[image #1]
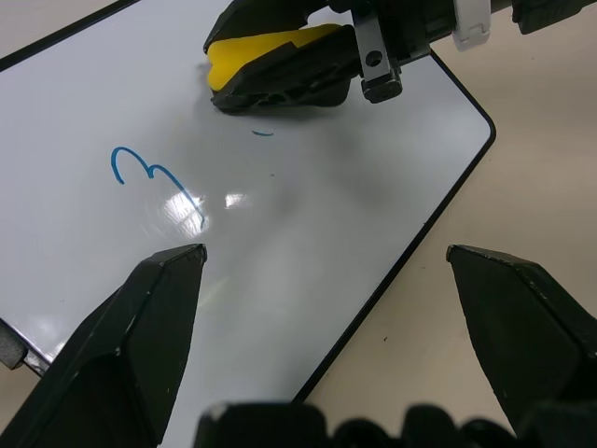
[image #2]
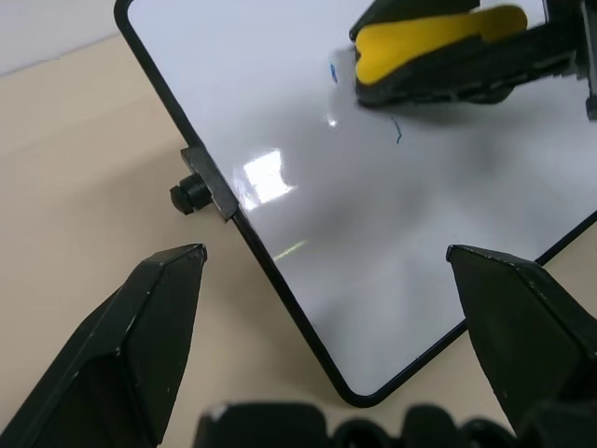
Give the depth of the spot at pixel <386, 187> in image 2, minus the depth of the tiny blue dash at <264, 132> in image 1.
-2.5cm
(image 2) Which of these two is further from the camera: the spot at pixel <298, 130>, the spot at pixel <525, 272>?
the spot at pixel <298, 130>
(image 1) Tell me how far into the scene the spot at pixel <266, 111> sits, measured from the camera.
19.0cm
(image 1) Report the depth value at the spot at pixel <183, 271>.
8.5cm
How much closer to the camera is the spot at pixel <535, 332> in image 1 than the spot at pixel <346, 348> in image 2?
7.8cm
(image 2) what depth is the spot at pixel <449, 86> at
13.3cm
